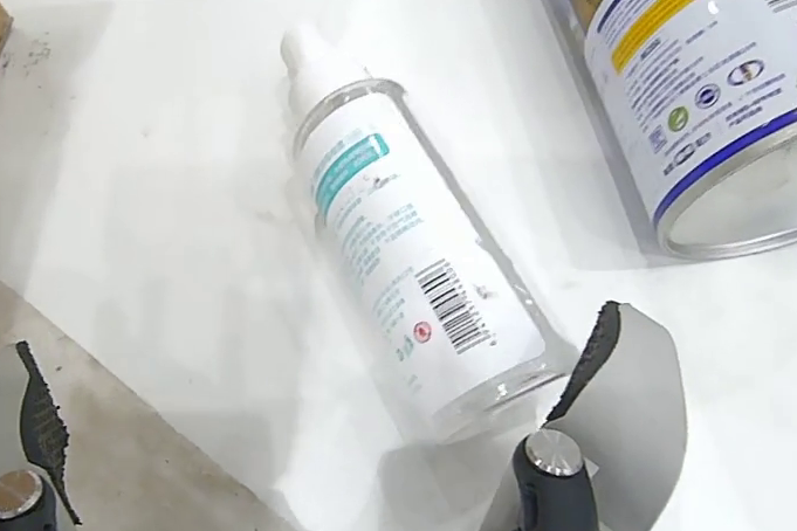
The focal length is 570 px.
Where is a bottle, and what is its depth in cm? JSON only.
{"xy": [462, 331], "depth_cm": 13.2}
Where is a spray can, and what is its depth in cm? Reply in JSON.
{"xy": [775, 95], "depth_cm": 11.0}
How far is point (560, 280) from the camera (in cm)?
16.5
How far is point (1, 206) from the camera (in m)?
0.21
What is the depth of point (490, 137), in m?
0.19
